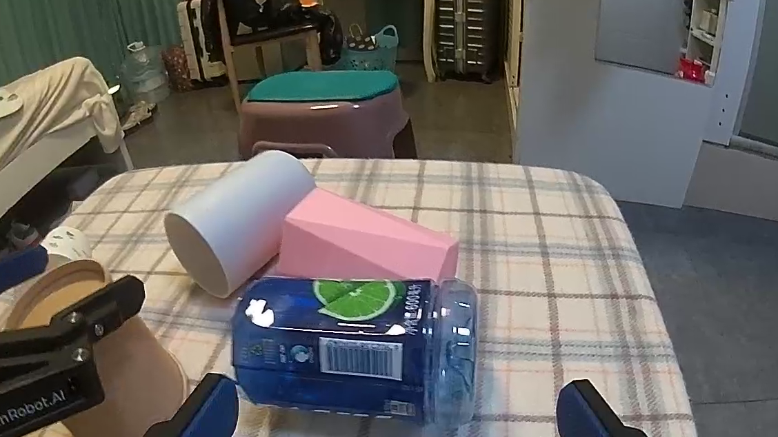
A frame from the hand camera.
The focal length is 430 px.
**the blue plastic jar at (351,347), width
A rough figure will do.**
59 mm

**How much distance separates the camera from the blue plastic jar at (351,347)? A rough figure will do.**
169 mm

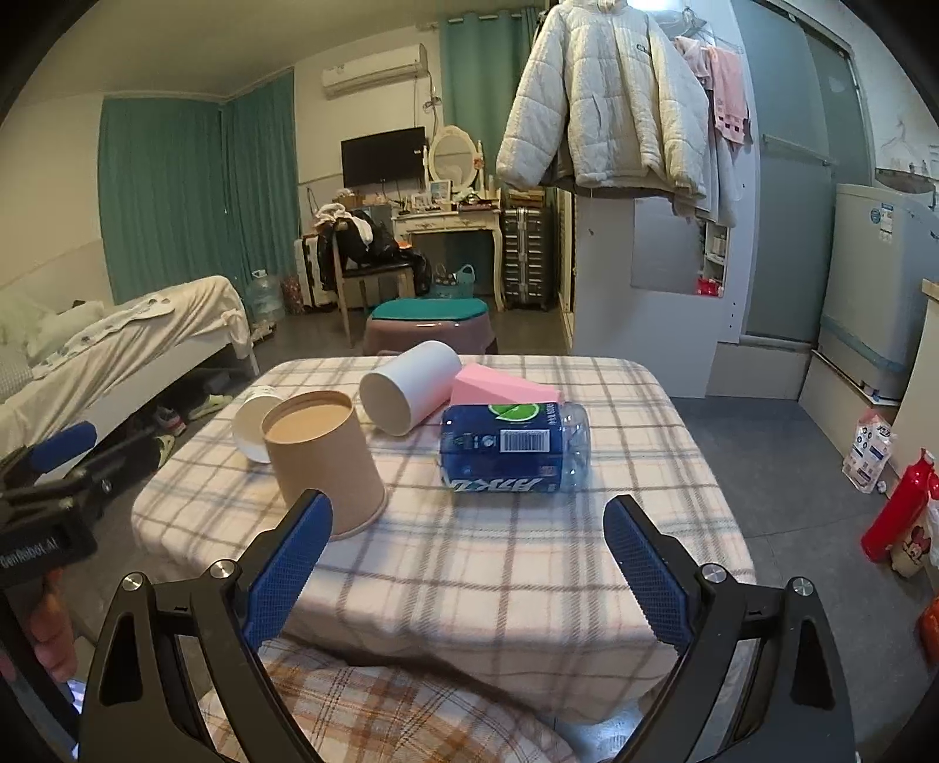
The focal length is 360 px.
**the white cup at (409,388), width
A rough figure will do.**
64 mm

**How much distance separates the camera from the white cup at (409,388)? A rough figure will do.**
333 mm

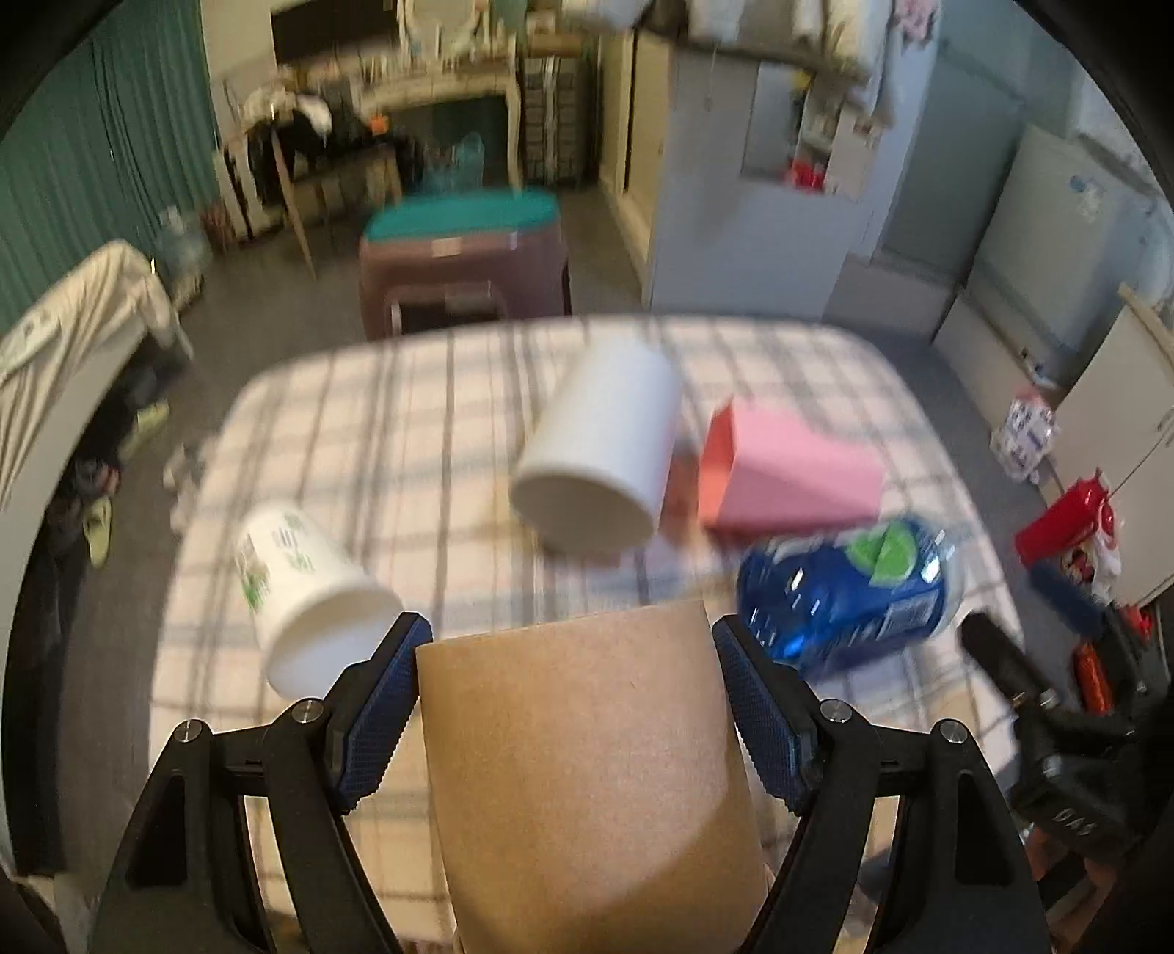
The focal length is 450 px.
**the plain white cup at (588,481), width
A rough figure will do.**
64 mm

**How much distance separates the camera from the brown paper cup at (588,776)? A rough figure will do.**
74 mm

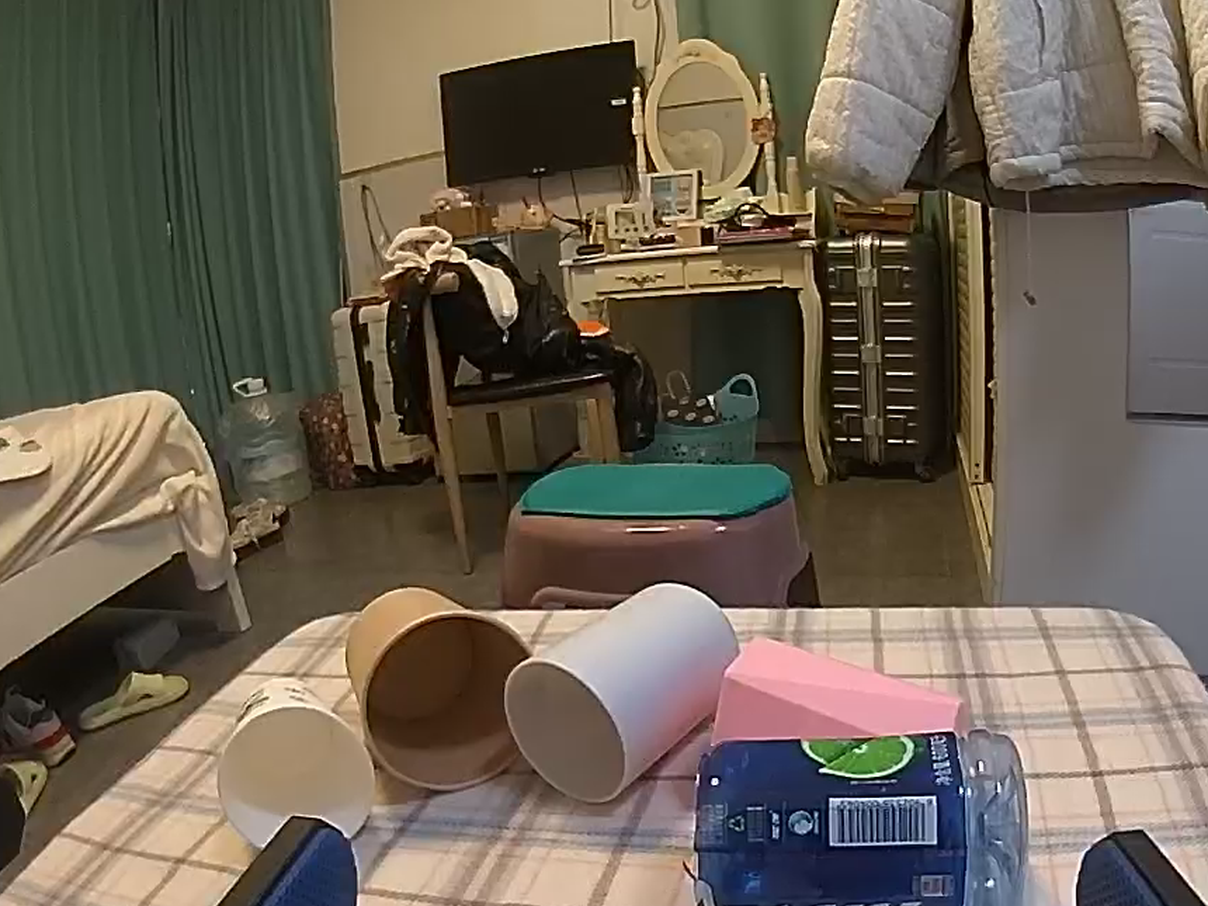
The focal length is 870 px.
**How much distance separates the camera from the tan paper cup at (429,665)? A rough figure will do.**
407 mm

